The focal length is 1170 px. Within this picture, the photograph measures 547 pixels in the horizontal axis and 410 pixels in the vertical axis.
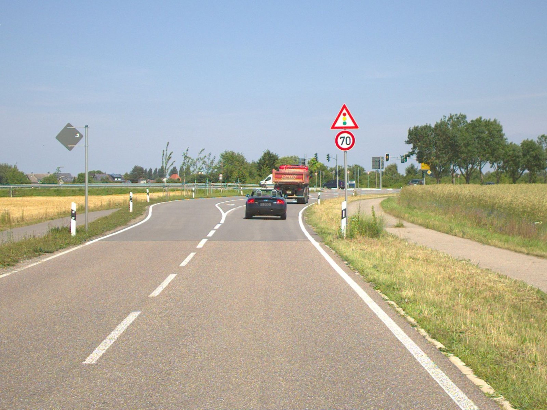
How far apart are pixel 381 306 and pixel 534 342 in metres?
3.32

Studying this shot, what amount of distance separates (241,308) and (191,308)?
619mm

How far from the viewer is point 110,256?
23712 millimetres

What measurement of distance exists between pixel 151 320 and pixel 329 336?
2.20m

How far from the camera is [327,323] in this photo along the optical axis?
12692 mm

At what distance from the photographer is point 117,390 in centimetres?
849

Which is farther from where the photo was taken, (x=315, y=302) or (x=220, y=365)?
(x=315, y=302)

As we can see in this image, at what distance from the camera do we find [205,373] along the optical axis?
367 inches

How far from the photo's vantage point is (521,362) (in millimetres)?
10316

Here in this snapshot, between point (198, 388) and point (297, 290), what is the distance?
25.6ft

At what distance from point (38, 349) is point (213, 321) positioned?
2645mm

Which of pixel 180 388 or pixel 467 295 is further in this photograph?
pixel 467 295

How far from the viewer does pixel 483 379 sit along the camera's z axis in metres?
9.34

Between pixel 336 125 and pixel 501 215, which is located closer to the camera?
pixel 336 125

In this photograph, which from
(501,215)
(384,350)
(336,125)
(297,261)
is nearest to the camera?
(384,350)

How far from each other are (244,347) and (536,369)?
8.65ft

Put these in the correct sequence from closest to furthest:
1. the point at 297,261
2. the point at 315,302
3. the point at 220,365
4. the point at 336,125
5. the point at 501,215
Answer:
1. the point at 220,365
2. the point at 315,302
3. the point at 297,261
4. the point at 336,125
5. the point at 501,215

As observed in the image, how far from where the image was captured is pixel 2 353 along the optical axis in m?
10.5

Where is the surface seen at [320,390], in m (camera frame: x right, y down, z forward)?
(0.35, 1.38, 8.76)

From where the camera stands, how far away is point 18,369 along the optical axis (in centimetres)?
948

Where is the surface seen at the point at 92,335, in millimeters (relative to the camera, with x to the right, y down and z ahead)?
(-1793, 1280, 11609)

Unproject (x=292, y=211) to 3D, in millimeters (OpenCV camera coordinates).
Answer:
(792, 274, 48884)

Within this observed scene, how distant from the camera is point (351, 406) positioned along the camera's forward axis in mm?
8017
